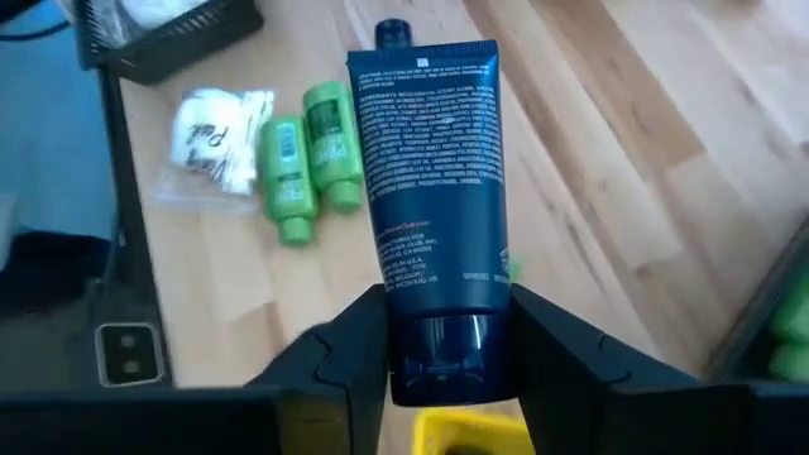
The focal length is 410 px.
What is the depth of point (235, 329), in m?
0.299
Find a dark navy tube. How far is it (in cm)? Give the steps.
Position in the image: (430, 190)
Edge pixels: (421, 46), (446, 404)
Span in the image = √((446 - 421)² + (404 - 46)²) = 359 px
Physical span ≈ 8.2 cm
Distance from the camera = focal length · physical span / span in the image = 410 · 8.2 / 359 = 9.4 cm
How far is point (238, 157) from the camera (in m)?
0.312
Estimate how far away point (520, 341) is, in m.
0.088
